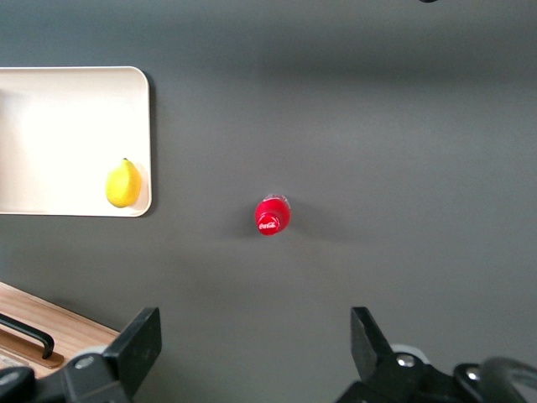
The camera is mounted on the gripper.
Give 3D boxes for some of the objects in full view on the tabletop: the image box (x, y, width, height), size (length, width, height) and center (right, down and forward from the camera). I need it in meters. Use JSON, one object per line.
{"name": "red coca-cola bottle", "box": [254, 195, 36, 41], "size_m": [0.045, 0.039, 0.182], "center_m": [0.007, 0.012, 0.485]}

